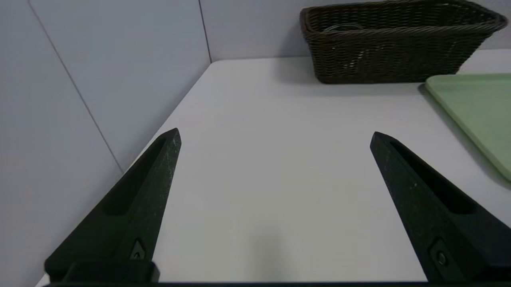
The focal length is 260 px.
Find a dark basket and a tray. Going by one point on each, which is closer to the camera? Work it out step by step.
Dark basket: pixel (395, 56), depth ≈ 41.2 cm
Tray: pixel (478, 111), depth ≈ 35.3 cm
Depths: 35.3 < 41.2
Closer: tray
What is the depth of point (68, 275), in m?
0.057
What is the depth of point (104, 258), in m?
0.061
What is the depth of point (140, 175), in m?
0.089
